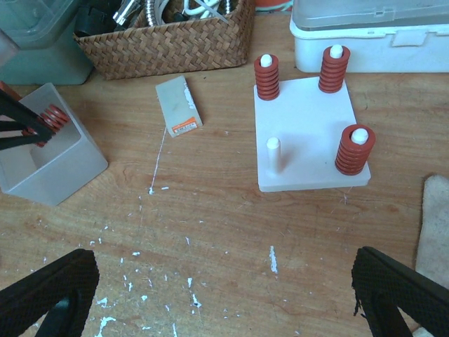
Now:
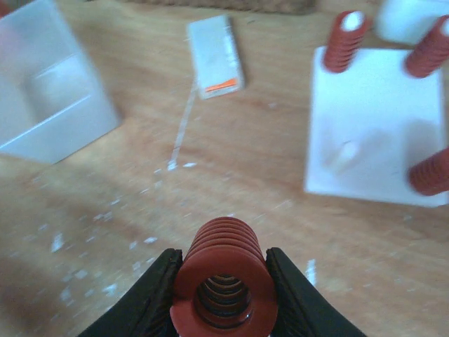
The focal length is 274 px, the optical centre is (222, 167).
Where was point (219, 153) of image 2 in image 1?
[187, 175]
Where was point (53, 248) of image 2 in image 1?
hidden
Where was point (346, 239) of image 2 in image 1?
[298, 224]
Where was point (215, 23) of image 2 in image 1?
[177, 82]
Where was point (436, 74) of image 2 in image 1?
[345, 88]
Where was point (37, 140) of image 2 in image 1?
[40, 181]
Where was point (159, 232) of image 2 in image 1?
[143, 246]
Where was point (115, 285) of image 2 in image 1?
[106, 298]
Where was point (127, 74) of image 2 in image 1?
[112, 129]
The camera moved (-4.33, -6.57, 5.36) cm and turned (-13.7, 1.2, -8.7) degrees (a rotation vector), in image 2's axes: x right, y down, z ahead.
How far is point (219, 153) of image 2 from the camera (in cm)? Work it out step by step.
In image 1: (187, 175)
Lens distortion: small
Without the rotation = (187, 175) rotated by (13.7, -1.2, 8.7) degrees = (184, 103)
Parallax in y = 103 - 153 = -50 px
Pixels from centre = 103 - 167 = -64 px
Depth = (focal length * move down - pixels from centre * move ahead) / parallax = (274 * (-6.57) - (-64) * 5.36) / (-50) = (-1800.18 - (-343.04)) / (-50) = -1457.14 / (-50) = 29.1 cm
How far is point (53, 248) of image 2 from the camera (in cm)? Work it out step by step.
In image 1: hidden, so can't triangulate
Estimated depth ~ 27.9 cm
